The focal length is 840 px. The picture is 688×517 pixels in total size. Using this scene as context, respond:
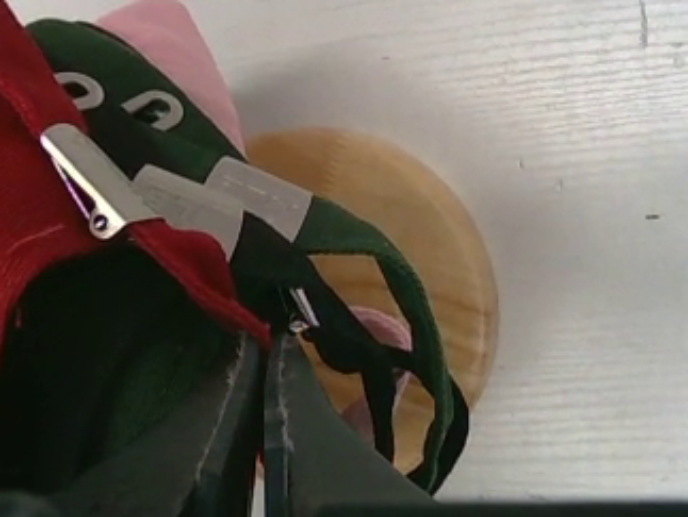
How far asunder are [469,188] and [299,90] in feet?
0.27

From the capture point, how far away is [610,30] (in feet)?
1.01

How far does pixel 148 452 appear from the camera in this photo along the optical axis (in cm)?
9.1

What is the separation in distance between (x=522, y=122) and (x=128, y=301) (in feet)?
0.69

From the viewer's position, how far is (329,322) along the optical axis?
0.593ft

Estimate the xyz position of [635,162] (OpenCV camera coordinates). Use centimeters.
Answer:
(10.7, -3.5, 31.2)

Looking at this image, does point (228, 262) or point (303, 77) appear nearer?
point (228, 262)

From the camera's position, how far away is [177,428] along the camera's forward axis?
9.8 centimetres

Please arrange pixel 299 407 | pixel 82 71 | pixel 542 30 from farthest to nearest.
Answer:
pixel 542 30 → pixel 82 71 → pixel 299 407

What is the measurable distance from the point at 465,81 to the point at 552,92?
34 mm

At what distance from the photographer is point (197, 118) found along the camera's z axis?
7.61 inches

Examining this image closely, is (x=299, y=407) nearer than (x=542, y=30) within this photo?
Yes

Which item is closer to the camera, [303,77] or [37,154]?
[37,154]

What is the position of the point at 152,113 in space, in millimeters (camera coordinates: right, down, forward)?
(-43, -32, 185)

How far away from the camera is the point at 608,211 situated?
318 millimetres

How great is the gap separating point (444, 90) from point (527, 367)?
0.12 m

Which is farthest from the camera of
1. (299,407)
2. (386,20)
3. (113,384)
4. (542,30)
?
(386,20)

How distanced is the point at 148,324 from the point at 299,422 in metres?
0.07

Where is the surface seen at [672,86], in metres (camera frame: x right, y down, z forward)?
(0.117, -0.062, 0.304)

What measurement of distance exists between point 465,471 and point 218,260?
0.762 feet

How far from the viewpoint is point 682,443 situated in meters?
0.32

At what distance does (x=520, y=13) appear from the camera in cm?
31.9

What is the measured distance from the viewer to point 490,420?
0.34m
